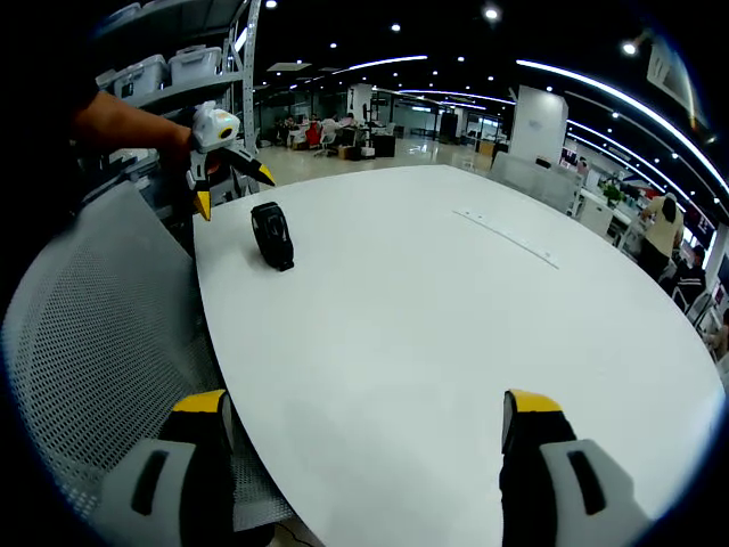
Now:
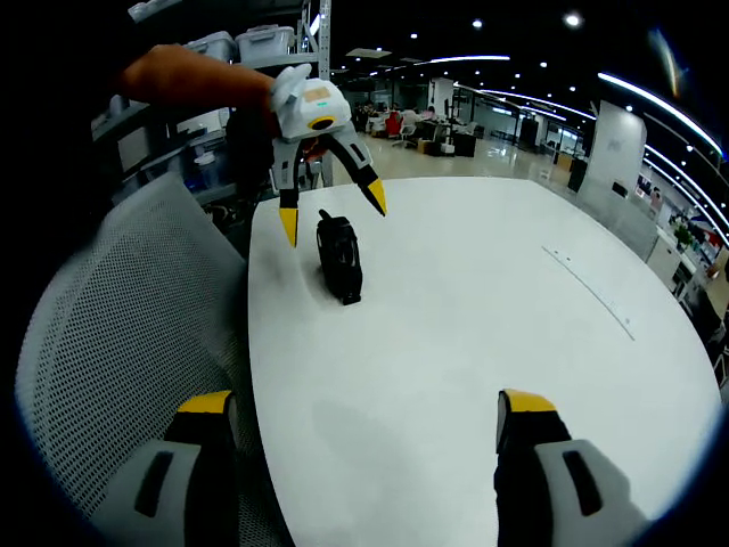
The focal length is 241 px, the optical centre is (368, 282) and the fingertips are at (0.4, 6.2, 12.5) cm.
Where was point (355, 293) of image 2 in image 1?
[289, 260]
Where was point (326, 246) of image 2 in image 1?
[260, 227]
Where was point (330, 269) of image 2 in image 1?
[266, 245]
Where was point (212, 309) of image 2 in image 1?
[170, 298]
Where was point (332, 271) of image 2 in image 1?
[267, 246]
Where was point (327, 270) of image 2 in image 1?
[263, 247]
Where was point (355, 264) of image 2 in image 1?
[286, 237]
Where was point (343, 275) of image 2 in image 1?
[277, 248]
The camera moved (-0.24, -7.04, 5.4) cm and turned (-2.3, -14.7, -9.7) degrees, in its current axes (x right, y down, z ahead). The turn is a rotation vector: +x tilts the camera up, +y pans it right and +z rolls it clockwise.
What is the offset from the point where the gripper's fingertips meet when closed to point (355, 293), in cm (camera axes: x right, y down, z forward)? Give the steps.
Same point in image 1: (289, 260)
Lens distortion: small
Corrected for the turn = (289, 260) rotated by (2.3, 14.7, 9.7) degrees = (358, 244)
Shift in y = 244 − 293 = -49 px
Pixels from centre = 244 − 282 = -38 px
Depth = (focal length × move down − pixels from centre × move ahead) ÷ shift = (241 × (-7.04) − (-38) × 5.4) ÷ (-49) = (-1696.64 − (-205.2)) ÷ (-49) = -1491.44 ÷ (-49) = 30.4 cm
Right of the camera = (x − centre x) × depth ÷ focal length = (355 − 368) × 30.4 ÷ 241 = -1.6 cm
Down from the camera = (y − centre y) × depth ÷ focal length = (293 − 282) × 30.4 ÷ 241 = 1.4 cm
From the fingertips = (right, down, depth) − fingertips = (-1.6, 1.4, 30.4) − (0.4, 6.2, 12.5) = (-2.0, -4.8, 17.9) cm
Between the fingers? no
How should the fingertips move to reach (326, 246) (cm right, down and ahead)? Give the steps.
Same point in image 1: (260, 227)
Lens distortion: too large to triangulate
Depth ≈ 28.9 cm
Right of the camera ≈ -5.2 cm
Down from the camera ≈ -4.3 cm
From the fingertips = (right, down, depth) − fingertips = (-5.2, -4.3, 28.9) − (0.4, 6.2, 12.5) = (-5.6, -10.5, 16.4) cm
Between the fingers? no
